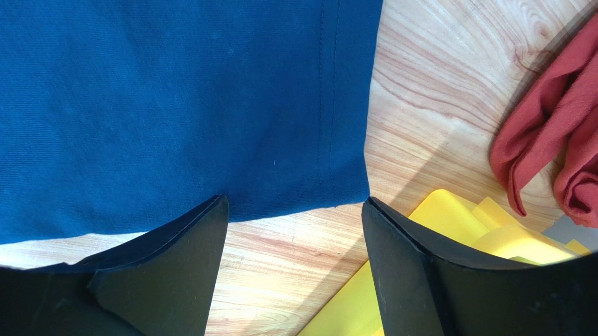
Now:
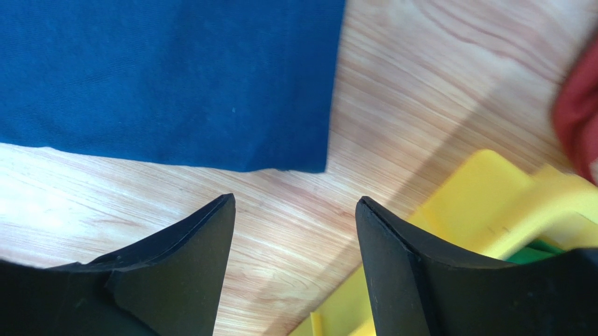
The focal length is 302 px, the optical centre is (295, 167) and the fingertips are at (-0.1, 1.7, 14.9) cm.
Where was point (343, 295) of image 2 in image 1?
[324, 317]
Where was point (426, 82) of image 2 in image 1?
[388, 142]
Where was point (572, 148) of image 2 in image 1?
[506, 182]
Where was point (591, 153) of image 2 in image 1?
[520, 185]
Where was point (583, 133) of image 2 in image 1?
[513, 168]
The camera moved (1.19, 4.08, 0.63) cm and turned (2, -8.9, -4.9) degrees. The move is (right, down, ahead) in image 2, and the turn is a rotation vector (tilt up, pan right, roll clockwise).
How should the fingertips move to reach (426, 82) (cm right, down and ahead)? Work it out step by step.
In image 1: (388, 142)
Lens distortion: small
With the camera's turn undone = (388, 142) rotated by (-2, 8.9, 4.9) degrees = (444, 162)
Shift in y = 162 - 82 = 80 px
Pixels from centre = 162 - 167 = -5 px
Depth = (focal length * move down - pixels from centre * move ahead) / shift = (302 * 4.08 - (-5) * 0.63) / 80 = (1232.16 - (-3.15)) / 80 = 1235.31 / 80 = 15.4 cm
Right of the camera = (x - centre x) * depth / focal length = (426 - 295) * 15.4 / 302 = 6.7 cm
Down from the camera = (y - centre y) * depth / focal length = (82 - 167) * 15.4 / 302 = -4.3 cm
Offset = (right, down, depth) - fingertips = (6.7, -4.3, 15.4) - (-0.1, 1.7, 14.9) = (6.8, -6.0, 0.5) cm
If I closed now, would that point be between the fingertips? no
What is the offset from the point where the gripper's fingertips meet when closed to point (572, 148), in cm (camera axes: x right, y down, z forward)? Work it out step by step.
In image 1: (506, 182)
Lens distortion: small
With the camera's turn undone = (506, 182) rotated by (-2, 8.9, 4.9) degrees = (583, 218)
Shift in y = 218 - 148 = 70 px
Pixels from centre = 218 - 167 = 51 px
Depth = (focal length * move down - pixels from centre * move ahead) / shift = (302 * 4.08 - 51 * 0.63) / 70 = (1232.16 - 32.13) / 70 = 1200.03 / 70 = 17.1 cm
Right of the camera: about 15.9 cm
Down from the camera: about -1.1 cm
Offset = (right, down, depth) - fingertips = (15.9, -1.1, 17.1) - (-0.1, 1.7, 14.9) = (16.0, -2.8, 2.2) cm
If I closed now, would that point be between the fingertips? no
